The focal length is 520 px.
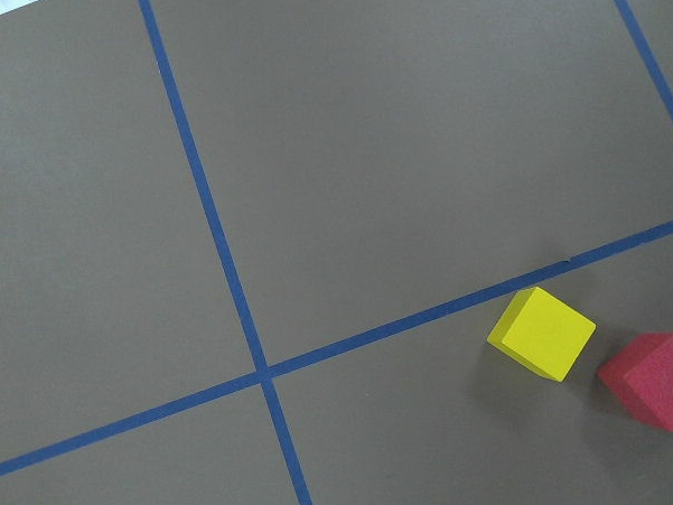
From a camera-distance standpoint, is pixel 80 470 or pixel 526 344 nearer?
pixel 526 344

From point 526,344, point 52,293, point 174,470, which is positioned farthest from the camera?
point 52,293

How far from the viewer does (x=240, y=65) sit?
18.69 inches

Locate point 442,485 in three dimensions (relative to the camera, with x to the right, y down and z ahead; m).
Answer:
(0.085, 0.186, 0.413)

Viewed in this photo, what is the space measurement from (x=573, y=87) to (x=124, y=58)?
40.5 cm

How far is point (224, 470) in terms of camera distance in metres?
0.425

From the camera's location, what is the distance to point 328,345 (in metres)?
0.435

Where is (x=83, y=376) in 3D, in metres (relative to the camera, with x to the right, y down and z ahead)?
(-0.216, 0.106, 0.443)

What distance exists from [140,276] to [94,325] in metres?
0.057

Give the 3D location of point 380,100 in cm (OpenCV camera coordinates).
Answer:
(3.9, -13.5, 46.2)

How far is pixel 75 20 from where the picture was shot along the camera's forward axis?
49.1 centimetres

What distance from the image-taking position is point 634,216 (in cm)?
43.3

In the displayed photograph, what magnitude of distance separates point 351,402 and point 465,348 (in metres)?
0.104

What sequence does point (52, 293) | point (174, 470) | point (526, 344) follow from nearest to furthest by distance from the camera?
1. point (526, 344)
2. point (174, 470)
3. point (52, 293)

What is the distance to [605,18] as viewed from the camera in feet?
1.507

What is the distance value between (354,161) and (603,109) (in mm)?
219

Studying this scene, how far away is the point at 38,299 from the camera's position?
1.494 ft

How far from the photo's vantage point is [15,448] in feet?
1.439

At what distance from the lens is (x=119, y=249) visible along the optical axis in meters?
0.457

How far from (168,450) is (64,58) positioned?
368 mm

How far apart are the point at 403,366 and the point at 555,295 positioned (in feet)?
0.456

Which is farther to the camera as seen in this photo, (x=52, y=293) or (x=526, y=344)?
(x=52, y=293)

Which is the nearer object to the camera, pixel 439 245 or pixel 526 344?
pixel 526 344
